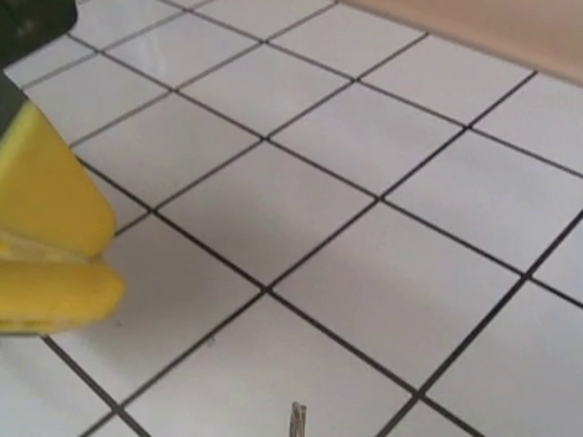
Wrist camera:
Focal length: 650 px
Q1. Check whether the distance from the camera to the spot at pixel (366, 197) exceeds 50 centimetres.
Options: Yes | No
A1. No

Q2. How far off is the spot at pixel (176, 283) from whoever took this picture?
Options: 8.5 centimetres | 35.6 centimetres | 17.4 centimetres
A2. 35.6 centimetres

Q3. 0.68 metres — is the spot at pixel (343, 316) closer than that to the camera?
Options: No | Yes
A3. Yes

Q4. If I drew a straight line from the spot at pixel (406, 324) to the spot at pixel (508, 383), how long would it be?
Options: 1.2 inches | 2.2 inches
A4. 2.2 inches

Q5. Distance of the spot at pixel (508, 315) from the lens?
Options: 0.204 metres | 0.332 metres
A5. 0.332 metres

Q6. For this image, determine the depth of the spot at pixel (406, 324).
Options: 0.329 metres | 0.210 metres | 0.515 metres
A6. 0.329 metres

